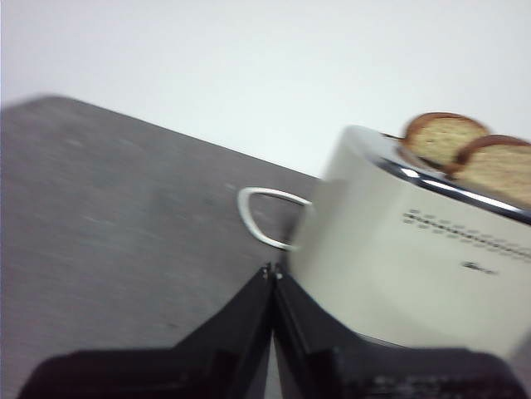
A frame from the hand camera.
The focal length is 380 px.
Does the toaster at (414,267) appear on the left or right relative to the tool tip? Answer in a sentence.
To bring the tool in line with the toaster at (414,267), nudge it right.
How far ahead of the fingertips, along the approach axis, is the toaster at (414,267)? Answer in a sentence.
Moving straight along its axis, the tool tip reaches the level of the toaster at (414,267) after 0.175m.
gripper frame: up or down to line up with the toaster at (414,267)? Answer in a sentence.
In the end effector's frame, the vertical direction toward the toaster at (414,267) is down.
